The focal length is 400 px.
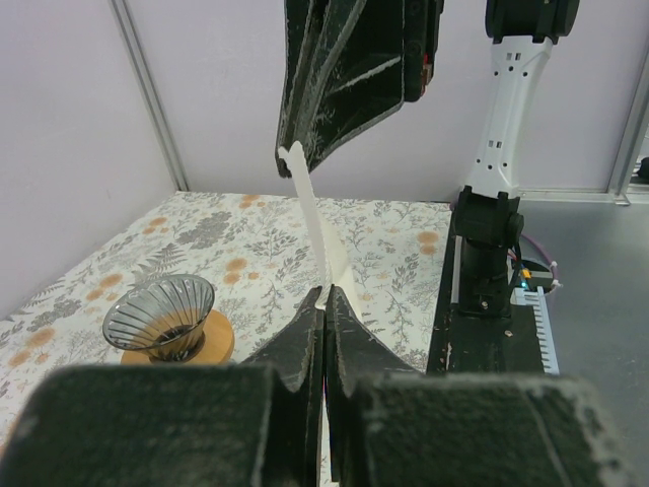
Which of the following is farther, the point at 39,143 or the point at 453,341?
the point at 39,143

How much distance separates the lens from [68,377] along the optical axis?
0.035 m

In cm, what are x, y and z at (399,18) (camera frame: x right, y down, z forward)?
(3.0, -10.1, 17.5)

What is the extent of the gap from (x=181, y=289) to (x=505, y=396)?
450 mm

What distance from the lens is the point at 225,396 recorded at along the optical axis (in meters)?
0.033

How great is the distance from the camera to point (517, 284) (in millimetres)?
597

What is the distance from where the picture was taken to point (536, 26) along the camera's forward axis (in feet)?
1.462

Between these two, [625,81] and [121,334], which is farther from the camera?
[625,81]

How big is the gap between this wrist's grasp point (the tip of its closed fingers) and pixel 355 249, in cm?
58.4

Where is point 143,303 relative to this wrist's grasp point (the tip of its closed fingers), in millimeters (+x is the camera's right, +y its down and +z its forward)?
(-202, 45, 281)

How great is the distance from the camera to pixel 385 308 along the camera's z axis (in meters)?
0.592

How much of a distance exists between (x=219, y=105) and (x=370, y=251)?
1.713 ft

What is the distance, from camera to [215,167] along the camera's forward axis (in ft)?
3.385

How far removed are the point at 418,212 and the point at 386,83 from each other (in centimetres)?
63.7

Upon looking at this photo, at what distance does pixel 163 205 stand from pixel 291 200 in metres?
0.331

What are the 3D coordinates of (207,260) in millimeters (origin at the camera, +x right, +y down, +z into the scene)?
(-234, 30, 755)

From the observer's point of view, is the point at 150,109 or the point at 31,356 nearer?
the point at 31,356

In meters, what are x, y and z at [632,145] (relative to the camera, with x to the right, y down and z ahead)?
(0.559, -0.184, 0.728)

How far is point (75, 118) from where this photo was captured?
30.89 inches

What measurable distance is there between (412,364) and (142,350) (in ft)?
1.031

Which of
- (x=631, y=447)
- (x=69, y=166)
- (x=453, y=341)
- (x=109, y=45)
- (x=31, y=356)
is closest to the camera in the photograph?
(x=631, y=447)

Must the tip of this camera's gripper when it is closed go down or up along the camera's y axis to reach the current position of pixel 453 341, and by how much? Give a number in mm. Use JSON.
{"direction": "down", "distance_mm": 108}

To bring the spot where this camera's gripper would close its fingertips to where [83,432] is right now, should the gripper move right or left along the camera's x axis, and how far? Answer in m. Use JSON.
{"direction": "left", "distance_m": 0.018}

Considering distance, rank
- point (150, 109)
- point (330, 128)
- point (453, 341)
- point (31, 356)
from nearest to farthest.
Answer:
point (330, 128) < point (453, 341) < point (31, 356) < point (150, 109)

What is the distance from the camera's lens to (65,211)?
780mm

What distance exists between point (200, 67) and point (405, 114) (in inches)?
18.67

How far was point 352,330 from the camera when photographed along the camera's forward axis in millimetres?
101
